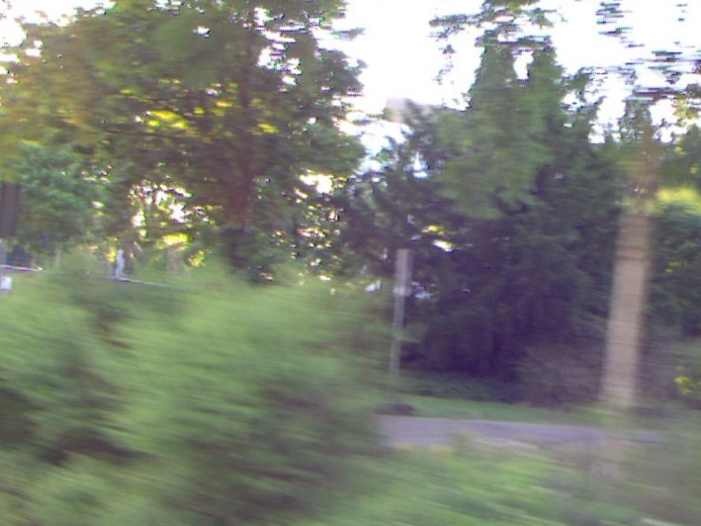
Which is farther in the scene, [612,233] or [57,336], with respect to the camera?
[612,233]

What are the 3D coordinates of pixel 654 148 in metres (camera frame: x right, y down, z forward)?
(2.06, -0.75, 6.49)

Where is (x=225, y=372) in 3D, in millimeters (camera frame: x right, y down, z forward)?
(-592, 518, 4857)

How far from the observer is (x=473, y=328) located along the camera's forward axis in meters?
24.7

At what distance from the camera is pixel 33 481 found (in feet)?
19.2

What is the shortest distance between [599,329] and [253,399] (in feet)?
63.3

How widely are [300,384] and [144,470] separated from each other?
1.25 metres

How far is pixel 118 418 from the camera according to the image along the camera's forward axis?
5.73 meters

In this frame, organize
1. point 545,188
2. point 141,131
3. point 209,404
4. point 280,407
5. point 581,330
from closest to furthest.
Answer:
point 209,404 < point 280,407 < point 141,131 < point 581,330 < point 545,188

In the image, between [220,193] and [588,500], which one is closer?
[588,500]

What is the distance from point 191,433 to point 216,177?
14.9 metres

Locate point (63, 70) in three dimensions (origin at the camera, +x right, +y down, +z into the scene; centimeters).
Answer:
(-289, -187, 1091)

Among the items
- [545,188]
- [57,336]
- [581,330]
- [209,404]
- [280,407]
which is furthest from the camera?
[545,188]

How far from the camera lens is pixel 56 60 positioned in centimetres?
1026

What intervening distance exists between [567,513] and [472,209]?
8.63 m

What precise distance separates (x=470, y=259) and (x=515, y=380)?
432cm

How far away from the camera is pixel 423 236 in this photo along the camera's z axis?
25.1 metres

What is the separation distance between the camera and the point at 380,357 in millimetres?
7363

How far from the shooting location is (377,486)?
5.49 meters

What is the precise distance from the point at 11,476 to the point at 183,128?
57.1 feet

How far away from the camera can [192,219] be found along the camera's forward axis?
22.4 meters

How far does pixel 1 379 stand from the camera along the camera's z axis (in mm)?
6043

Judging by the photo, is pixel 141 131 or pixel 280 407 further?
pixel 141 131
